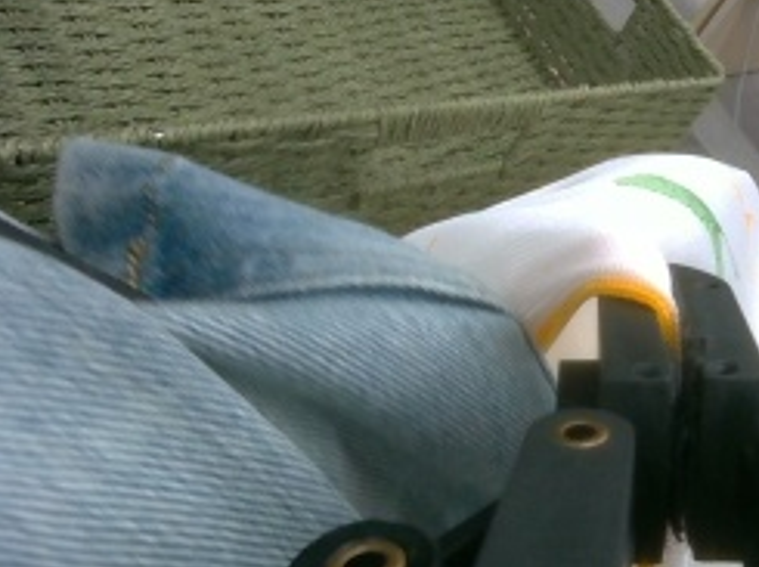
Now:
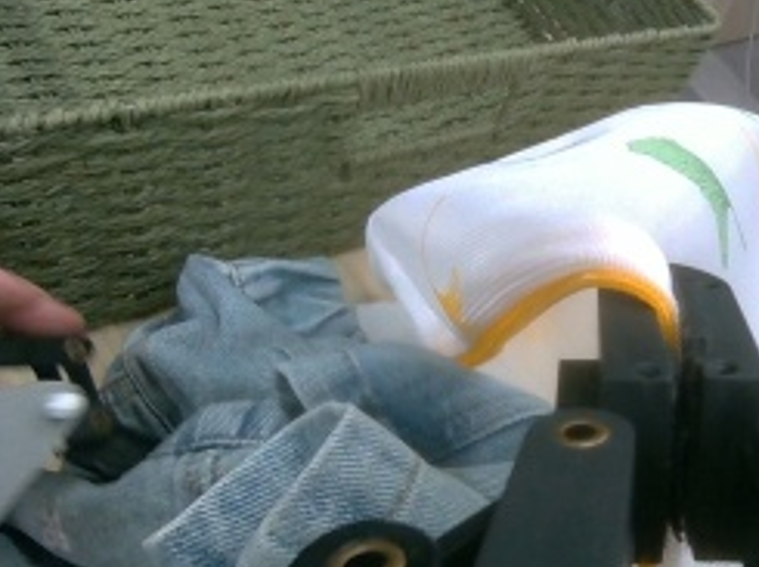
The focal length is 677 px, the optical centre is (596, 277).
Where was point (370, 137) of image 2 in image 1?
[383, 171]
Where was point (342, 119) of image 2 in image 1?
[359, 153]
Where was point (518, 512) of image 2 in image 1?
on the gripper
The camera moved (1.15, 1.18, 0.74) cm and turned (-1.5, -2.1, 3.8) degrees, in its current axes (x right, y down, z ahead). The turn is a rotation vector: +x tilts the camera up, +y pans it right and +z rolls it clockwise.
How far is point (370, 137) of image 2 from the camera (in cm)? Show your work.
Match in image 1: (383, 171)
Lens distortion: small
With the camera's turn undone = (383, 171) rotated by (1.5, 2.1, -3.8) degrees = (402, 168)
Parallax in x = 402 - 370 = 32 px
Pixels from centre = 402 - 596 = -194 px
Depth = (focal length * move right - pixels from centre * move ahead) / parallax = (677 * 1.15 - (-194) * 0.74) / 32 = (778.55 - (-143.56)) / 32 = 922.11 / 32 = 28.8 cm
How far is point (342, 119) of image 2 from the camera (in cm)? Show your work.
Match in image 1: (359, 153)
Lens distortion: small
With the camera's turn undone = (359, 153) rotated by (1.5, 2.1, -3.8) degrees = (377, 151)
Parallax in x = 377 - 342 = 35 px
Pixels from centre = 377 - 596 = -219 px
Depth = (focal length * move right - pixels from centre * move ahead) / parallax = (677 * 1.15 - (-219) * 0.74) / 35 = (778.55 - (-162.06)) / 35 = 940.61 / 35 = 26.9 cm
